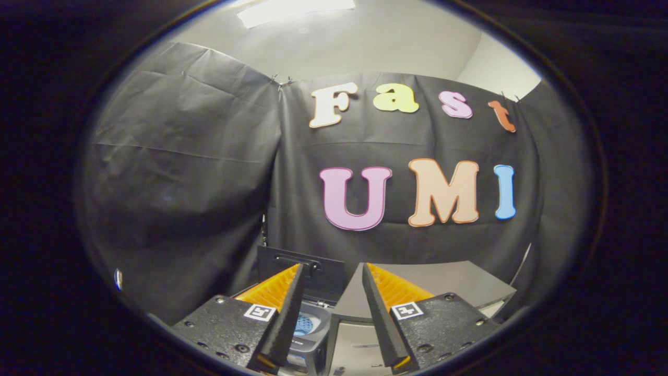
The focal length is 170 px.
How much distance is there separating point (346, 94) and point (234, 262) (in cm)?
105.2

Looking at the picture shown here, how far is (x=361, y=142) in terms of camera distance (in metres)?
0.694

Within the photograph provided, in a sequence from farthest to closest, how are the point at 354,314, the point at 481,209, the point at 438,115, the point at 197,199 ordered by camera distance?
the point at 438,115, the point at 481,209, the point at 197,199, the point at 354,314

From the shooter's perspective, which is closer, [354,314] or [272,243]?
[354,314]

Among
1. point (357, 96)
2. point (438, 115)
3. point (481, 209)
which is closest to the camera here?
point (481, 209)

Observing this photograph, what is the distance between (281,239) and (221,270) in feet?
1.066

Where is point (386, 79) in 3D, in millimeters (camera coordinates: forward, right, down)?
(704, 269, -729)

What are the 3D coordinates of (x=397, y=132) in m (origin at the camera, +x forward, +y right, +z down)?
(0.656, 0.255, -0.305)

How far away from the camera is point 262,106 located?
729mm

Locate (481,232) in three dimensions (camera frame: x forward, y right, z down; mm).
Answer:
(527, 620, 184)

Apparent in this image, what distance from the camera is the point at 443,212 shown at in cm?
58.0

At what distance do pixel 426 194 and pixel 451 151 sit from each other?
0.251 meters

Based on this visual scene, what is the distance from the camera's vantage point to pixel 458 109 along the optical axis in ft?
1.924

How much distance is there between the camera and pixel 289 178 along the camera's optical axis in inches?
30.09

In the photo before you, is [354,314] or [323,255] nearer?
[354,314]

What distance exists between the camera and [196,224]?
433 millimetres

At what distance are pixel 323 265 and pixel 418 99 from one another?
3.020 ft

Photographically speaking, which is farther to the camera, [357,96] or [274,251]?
[357,96]

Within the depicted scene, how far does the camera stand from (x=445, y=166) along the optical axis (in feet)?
1.924

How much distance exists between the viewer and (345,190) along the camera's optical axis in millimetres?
714

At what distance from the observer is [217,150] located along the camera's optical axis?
52.1 cm

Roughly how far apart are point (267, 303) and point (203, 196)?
23.05 inches

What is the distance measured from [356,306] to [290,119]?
0.922 metres
